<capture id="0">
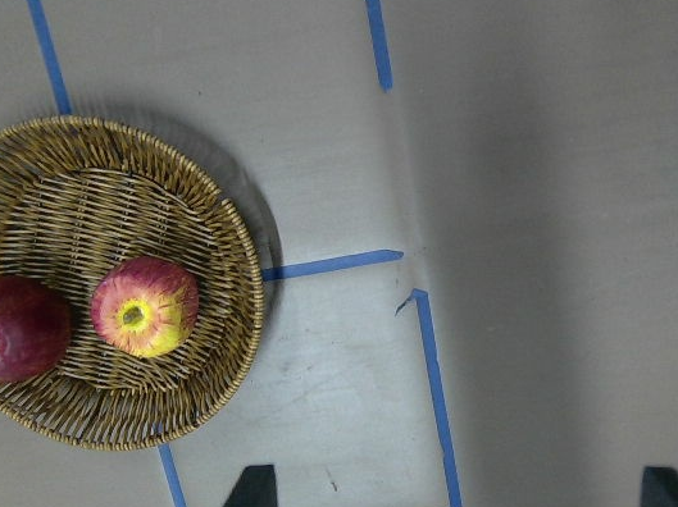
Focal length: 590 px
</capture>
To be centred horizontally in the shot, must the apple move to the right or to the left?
right
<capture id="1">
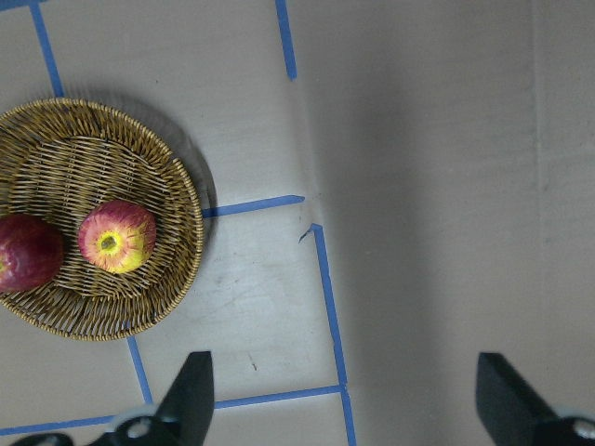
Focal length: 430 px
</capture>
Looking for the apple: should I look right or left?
left
